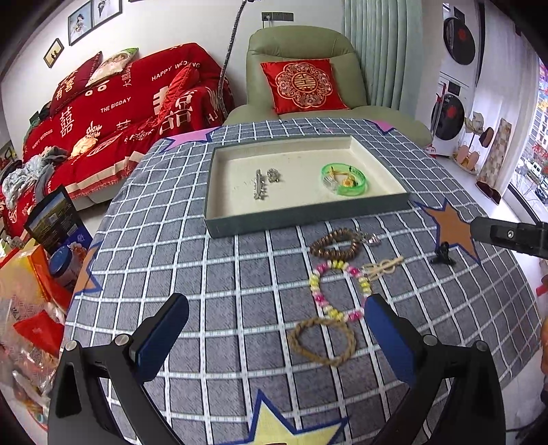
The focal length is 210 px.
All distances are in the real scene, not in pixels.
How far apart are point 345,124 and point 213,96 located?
70.0cm

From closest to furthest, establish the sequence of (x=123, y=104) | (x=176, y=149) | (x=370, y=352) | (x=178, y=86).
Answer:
(x=370, y=352), (x=176, y=149), (x=178, y=86), (x=123, y=104)

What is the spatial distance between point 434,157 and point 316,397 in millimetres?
1902

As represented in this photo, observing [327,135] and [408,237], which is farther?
[327,135]

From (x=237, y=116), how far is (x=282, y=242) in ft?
2.410

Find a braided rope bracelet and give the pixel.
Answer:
(322, 341)

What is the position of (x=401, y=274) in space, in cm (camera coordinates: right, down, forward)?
(14.7, 4.6, 21.4)

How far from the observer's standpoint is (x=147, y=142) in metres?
0.851

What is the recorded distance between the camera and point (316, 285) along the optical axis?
207 mm

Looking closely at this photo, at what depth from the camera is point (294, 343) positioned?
169 millimetres

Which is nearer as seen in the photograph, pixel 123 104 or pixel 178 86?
pixel 178 86

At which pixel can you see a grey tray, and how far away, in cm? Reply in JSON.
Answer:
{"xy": [301, 221], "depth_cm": 26.4}

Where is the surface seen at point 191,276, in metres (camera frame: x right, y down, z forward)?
(-0.097, 0.048, 0.226)

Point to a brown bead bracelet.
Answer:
(336, 243)

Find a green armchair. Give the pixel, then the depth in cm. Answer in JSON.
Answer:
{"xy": [301, 79], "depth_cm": 91.0}

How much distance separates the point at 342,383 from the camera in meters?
0.144

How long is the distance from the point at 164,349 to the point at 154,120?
53.35 inches

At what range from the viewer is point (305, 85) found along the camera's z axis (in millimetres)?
916

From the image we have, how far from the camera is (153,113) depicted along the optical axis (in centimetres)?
115.1

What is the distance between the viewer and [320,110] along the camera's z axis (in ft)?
3.136

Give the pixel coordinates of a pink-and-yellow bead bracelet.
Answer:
(337,291)

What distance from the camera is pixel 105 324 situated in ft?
0.576

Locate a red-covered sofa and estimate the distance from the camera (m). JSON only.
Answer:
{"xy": [120, 110], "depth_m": 1.070}
